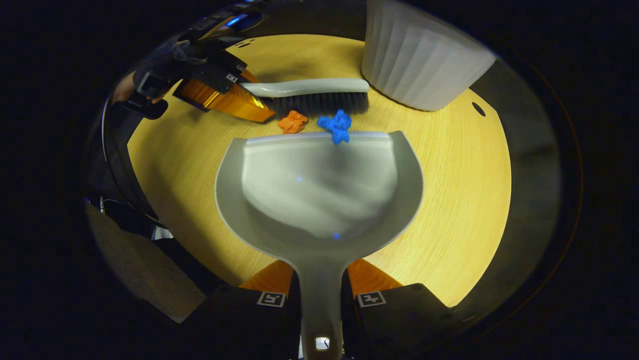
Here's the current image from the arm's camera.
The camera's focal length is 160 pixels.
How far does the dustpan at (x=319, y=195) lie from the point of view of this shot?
Close to 0.177m.
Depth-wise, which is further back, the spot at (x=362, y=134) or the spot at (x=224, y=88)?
The spot at (x=362, y=134) is deeper.
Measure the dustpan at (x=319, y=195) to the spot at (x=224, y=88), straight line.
Roughly 0.178m in a straight line.
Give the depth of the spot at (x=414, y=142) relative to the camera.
Around 0.213m.
